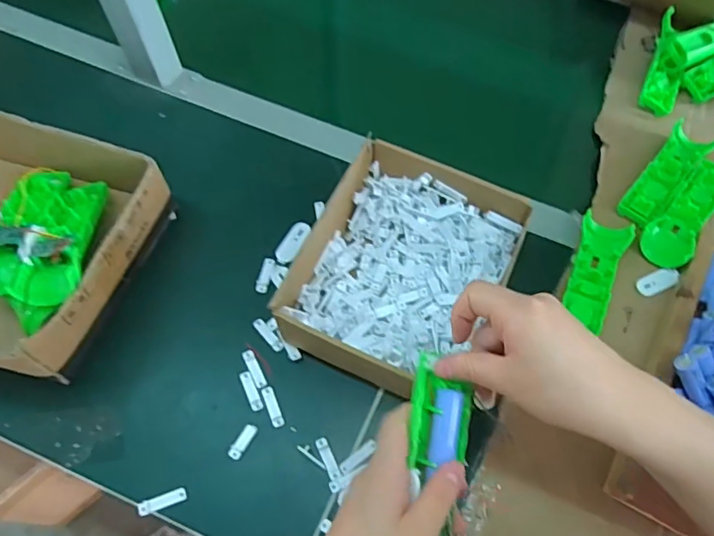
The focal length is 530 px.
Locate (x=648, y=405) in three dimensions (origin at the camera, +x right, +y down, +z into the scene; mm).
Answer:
(170, 80, 289)

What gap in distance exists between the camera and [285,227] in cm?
56.2

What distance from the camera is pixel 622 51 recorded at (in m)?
0.698

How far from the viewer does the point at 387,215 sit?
541 mm

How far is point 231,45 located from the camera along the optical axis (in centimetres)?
97.9

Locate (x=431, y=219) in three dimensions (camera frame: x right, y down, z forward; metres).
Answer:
(0.077, -0.048, 0.535)

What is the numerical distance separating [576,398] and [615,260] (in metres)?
0.271

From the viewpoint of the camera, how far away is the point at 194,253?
0.550 meters

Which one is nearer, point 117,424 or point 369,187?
point 117,424

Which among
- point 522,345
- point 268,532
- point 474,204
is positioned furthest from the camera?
point 474,204

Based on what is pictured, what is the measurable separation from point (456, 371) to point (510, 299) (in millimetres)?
62

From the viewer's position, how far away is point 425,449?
34.0cm

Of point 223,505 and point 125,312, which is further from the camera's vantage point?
point 125,312

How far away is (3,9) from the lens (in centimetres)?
73.1

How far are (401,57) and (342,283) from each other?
0.540 m

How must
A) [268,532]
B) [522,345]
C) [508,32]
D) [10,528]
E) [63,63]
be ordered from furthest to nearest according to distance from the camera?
[10,528] > [508,32] > [63,63] > [268,532] > [522,345]

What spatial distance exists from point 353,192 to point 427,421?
264 millimetres

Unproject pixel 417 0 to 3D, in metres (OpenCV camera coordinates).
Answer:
(0.097, -0.419, 0.852)

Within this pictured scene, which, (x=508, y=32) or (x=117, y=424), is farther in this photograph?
(x=508, y=32)

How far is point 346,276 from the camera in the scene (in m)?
0.519

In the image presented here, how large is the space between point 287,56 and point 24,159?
56.1cm

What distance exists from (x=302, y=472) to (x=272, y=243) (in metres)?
0.230

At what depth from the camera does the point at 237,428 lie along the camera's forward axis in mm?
466
